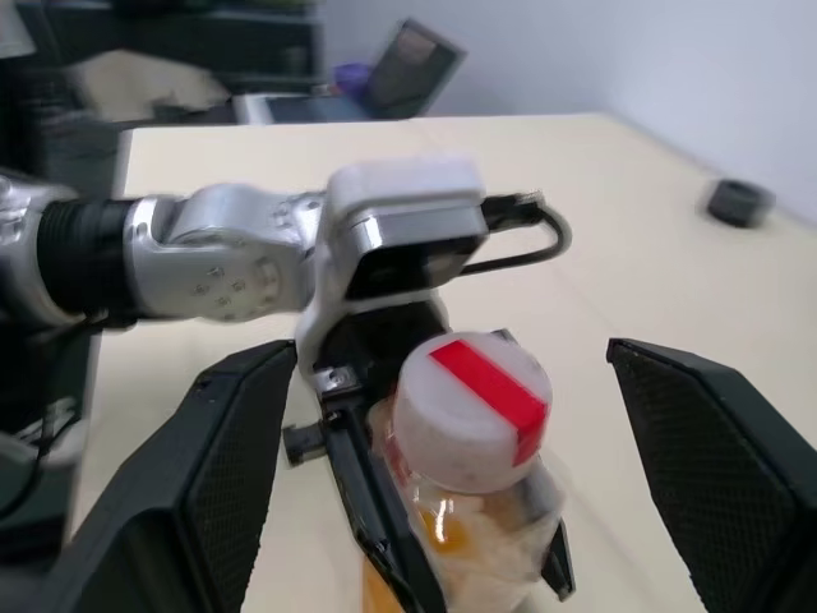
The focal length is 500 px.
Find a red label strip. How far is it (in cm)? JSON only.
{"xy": [526, 411], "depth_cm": 12.1}
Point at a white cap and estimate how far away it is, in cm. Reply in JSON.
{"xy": [475, 396], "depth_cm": 12.5}
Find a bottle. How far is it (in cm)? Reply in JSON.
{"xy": [457, 434], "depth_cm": 11.9}
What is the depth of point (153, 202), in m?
0.233
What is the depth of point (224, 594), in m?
0.065
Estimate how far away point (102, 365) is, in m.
0.338
